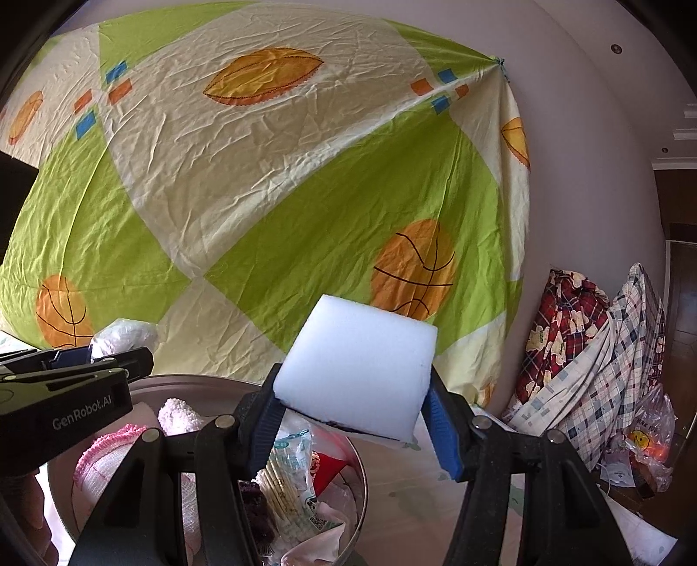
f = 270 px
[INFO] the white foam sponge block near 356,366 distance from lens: 10.2 cm.
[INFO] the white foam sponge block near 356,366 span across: 5.7 cm.
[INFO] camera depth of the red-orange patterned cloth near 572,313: 46.6 cm.
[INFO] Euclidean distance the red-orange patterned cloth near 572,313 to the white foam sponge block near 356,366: 62.7 cm.
